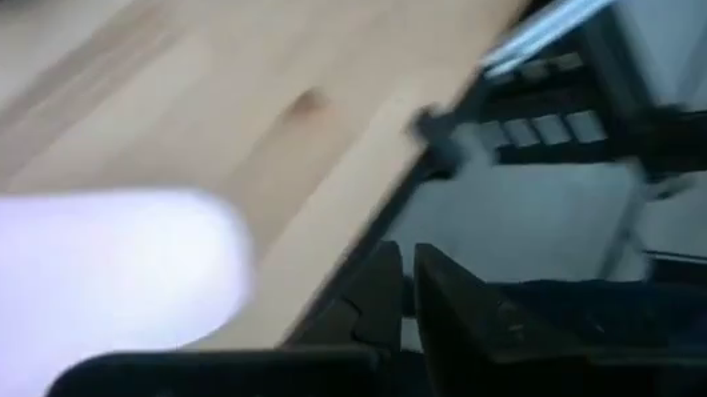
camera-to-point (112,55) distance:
22 cm
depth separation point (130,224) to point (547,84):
27 cm
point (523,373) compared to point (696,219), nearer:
point (523,373)
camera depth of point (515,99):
52 cm
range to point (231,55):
25 cm
